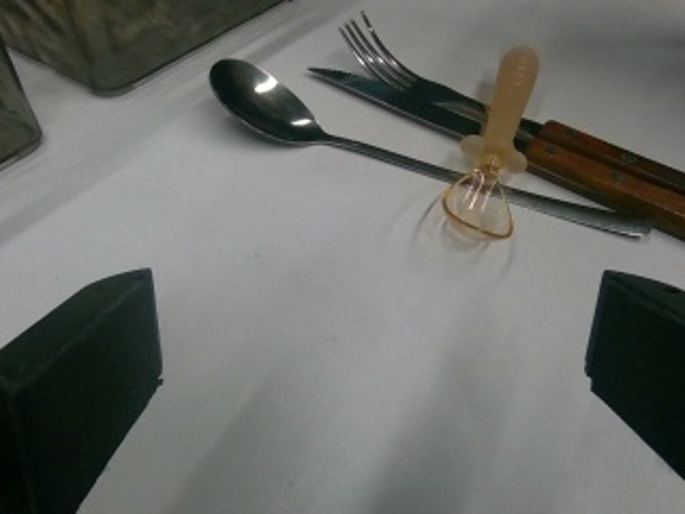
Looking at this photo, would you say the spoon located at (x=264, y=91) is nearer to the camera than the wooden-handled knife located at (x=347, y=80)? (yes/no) yes
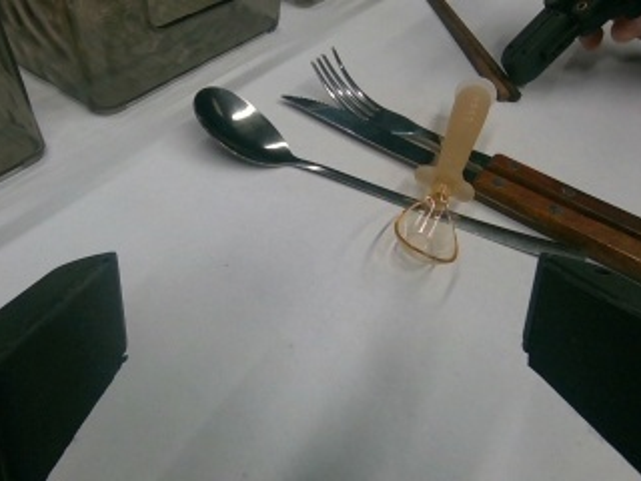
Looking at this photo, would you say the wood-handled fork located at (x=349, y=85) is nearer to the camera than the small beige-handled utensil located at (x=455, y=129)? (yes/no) no
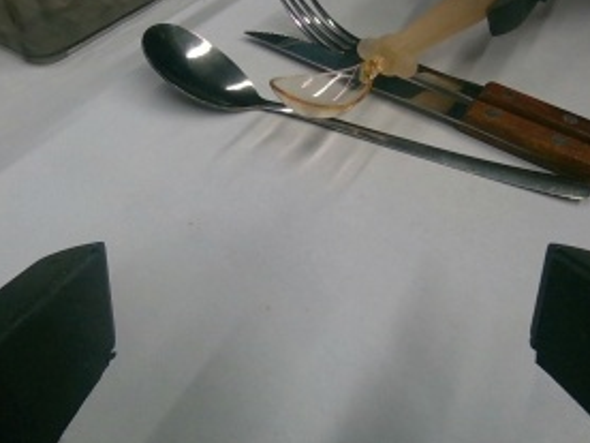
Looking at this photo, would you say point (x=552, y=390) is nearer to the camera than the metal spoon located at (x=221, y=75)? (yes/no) yes
